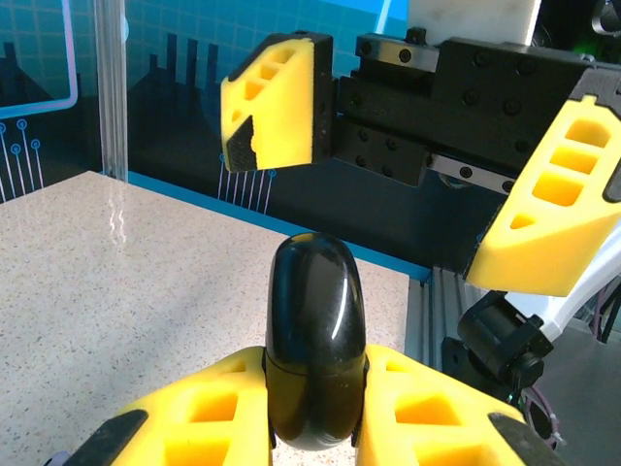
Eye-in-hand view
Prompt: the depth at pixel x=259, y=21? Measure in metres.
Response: 0.657 metres from the camera.

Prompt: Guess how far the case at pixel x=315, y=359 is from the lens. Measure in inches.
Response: Depth: 2.6 inches.

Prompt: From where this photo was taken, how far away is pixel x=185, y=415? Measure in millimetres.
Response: Somewhere near 64 millimetres.

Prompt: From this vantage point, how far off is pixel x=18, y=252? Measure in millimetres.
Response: The depth is 541 millimetres.

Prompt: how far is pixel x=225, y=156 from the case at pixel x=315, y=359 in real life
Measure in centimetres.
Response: Just about 9.6 centimetres.

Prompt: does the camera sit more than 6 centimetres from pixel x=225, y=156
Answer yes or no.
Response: yes

